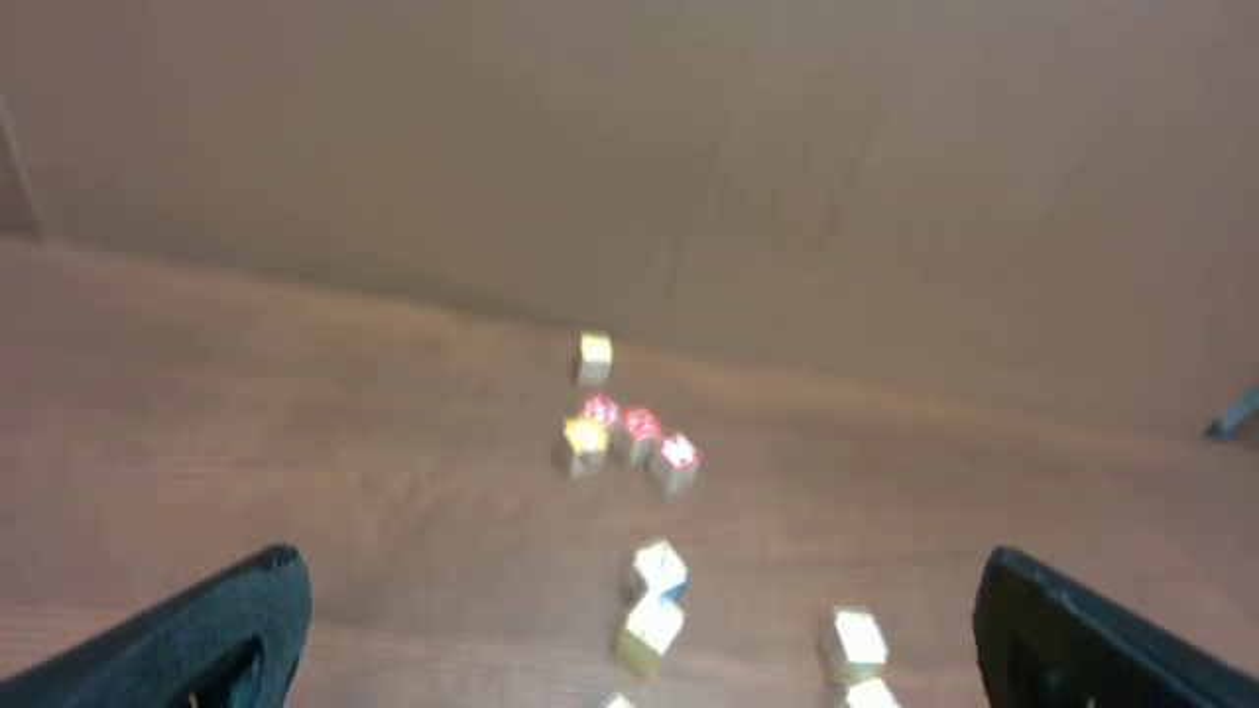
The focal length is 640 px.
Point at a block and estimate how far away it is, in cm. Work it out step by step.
Pixel: (650, 632)
Opposite edges: (629, 667), (667, 600)
Span in pixels = √((667 − 629)² + (667 − 600)²) = 77 px
True span ≈ 5.0 cm
Distance = focal length × true span ÷ span in pixels = 640 × 5.0 ÷ 77 = 41.6 cm
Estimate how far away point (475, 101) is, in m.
0.581
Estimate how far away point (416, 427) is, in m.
0.537
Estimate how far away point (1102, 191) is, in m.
0.663
